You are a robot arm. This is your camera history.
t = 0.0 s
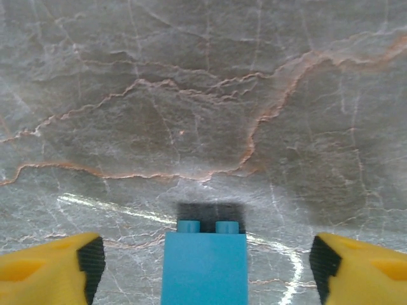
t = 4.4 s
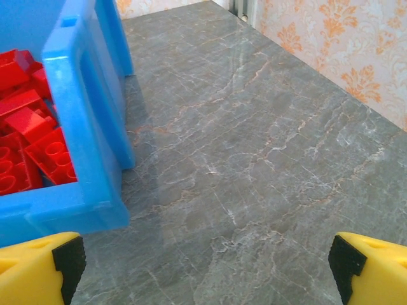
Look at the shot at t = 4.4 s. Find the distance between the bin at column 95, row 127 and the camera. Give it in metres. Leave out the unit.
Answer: 0.115
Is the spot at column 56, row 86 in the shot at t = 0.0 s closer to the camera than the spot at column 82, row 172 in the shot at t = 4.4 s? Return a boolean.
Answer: True
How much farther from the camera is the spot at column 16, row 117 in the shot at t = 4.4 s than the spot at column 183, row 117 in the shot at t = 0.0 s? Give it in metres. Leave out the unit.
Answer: 0.108
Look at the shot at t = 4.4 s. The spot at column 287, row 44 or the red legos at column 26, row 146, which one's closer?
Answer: red legos at column 26, row 146
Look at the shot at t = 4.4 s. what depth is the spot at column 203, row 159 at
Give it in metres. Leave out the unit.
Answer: 0.204
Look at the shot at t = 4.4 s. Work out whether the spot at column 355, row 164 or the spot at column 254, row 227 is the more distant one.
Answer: spot at column 355, row 164
